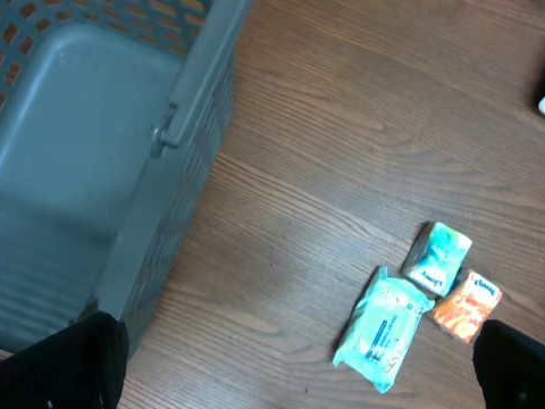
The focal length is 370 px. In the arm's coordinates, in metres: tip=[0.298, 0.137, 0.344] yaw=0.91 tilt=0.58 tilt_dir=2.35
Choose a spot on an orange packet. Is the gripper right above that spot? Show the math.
Orange packet: at (463, 308)
Where the gripper would land: (271, 268)
Error right in the image ≈ 0.222 m
Error up in the image ≈ -0.043 m
Image right, in the arm's axes = (cos(yaw), sin(yaw)) = (cos(0.91), sin(0.91)) = (0.614, 0.790)
Image up, in the arm's axes = (-sin(yaw), cos(yaw)) = (-0.790, 0.614)
Move = error right × image right + error up × image up = 0.222 × (0.614, 0.790) + (-0.043) × (-0.790, 0.614) = (0.170, 0.149) m
Goal = tip + move = (0.298, 0.137) + (0.170, 0.149) = (0.468, 0.286) m
Length of the move = √(0.170² + 0.149²) = 0.226 m
Lined up (within 0.02 m)? 0.226 ≥ 0.02, so no
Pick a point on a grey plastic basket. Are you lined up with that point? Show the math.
Grey plastic basket: at (83, 89)
Where the gripper would land: (271, 268)
Error right in the image ≈ -0.222 m
Error up in the image ≈ 0.202 m
Image right, in the arm's axes = (cos(yaw), sin(yaw)) = (cos(0.91), sin(0.91)) = (0.614, 0.790)
Image up, in the arm's axes = (-sin(yaw), cos(yaw)) = (-0.790, 0.614)
Move = error right × image right + error up × image up = -0.222 × (0.614, 0.790) + 0.202 × (-0.790, 0.614) = (-0.296, -0.051) m
Goal = tip + move = (0.298, 0.137) + (-0.296, -0.051) = (0.002, 0.086) m
Length of the move = √((-0.296)² + (-0.051)²) = 0.300 m
Lined up (within 0.02 m)? 0.300 ≥ 0.02, so no
